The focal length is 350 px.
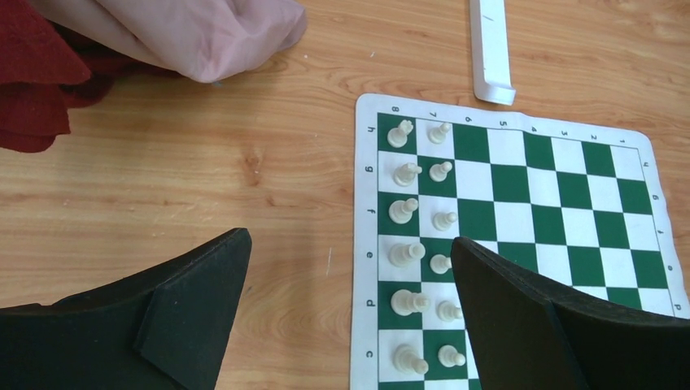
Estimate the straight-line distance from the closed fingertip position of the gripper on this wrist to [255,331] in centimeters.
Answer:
14.5

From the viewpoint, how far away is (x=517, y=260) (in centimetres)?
31.0

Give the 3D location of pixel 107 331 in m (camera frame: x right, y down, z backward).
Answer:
(-0.045, 0.025, -0.064)

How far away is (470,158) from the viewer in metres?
0.327

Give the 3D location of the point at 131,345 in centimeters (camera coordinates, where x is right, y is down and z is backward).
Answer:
(-4.5, 3.0, -7.1)

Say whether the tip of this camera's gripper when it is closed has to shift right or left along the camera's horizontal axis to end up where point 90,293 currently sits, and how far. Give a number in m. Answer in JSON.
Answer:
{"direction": "left", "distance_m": 0.059}

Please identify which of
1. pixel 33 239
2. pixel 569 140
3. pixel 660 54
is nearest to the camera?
pixel 33 239

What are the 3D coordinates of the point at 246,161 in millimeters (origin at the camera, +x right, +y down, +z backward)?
(-84, -30, -282)

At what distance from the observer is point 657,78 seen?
416mm

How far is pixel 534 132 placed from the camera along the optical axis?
13.86 inches

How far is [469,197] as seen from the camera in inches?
12.44

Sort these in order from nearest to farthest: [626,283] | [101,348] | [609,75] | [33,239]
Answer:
[101,348], [33,239], [626,283], [609,75]

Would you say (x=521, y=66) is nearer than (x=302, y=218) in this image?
No

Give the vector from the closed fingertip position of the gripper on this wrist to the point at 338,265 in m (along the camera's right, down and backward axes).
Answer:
(-0.009, 0.034, -0.127)

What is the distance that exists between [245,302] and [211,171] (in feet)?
0.340

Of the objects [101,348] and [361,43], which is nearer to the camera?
[101,348]

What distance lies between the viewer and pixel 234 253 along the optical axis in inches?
5.14

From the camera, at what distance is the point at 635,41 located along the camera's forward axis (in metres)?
0.425

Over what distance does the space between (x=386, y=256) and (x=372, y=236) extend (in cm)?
2.0

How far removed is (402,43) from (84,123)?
283 mm

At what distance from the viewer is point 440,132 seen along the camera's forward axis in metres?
0.320

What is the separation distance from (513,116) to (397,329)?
0.236 m

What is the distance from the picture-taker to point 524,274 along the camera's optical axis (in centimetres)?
10.0

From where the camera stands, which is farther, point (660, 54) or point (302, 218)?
point (660, 54)

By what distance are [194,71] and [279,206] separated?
118mm

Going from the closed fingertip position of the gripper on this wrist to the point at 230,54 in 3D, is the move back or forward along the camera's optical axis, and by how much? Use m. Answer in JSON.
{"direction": "forward", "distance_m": 0.064}

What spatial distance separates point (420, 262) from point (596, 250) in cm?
18.2
